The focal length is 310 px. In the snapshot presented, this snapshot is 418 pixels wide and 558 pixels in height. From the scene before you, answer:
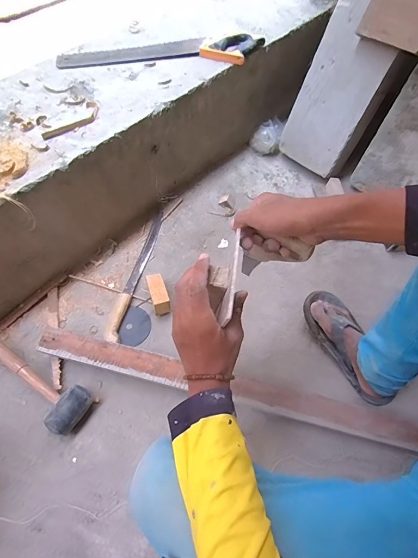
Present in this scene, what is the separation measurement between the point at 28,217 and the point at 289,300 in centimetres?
62.1

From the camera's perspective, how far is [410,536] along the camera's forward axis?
32.5 centimetres

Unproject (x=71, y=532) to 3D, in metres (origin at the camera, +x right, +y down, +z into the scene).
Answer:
(-0.253, 0.465, 0.572)

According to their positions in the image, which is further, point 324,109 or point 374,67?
point 324,109

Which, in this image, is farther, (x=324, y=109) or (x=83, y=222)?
(x=324, y=109)

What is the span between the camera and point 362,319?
76.7cm

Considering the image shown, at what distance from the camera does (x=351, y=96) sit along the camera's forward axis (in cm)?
80.1

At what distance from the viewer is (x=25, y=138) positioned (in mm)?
663

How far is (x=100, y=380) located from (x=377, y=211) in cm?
64.0

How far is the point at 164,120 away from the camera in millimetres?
747

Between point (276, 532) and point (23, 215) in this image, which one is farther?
point (23, 215)

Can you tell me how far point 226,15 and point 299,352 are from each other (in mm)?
948

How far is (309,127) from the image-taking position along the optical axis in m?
0.915

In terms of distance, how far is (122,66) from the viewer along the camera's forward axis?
0.785m

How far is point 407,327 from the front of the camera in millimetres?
484

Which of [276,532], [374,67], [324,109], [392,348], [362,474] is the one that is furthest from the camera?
[324,109]

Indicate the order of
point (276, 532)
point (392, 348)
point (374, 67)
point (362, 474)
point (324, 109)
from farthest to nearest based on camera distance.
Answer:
point (324, 109), point (374, 67), point (362, 474), point (392, 348), point (276, 532)

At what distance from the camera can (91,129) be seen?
67.7 centimetres

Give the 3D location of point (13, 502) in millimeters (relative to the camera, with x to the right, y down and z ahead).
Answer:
(-372, 425, 594)

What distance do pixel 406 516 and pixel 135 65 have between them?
99.3 cm

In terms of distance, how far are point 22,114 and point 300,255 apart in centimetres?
69.8

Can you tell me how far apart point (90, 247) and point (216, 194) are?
0.402 metres

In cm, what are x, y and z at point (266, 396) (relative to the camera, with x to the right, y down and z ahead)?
(11.8, 24.2, 64.1)
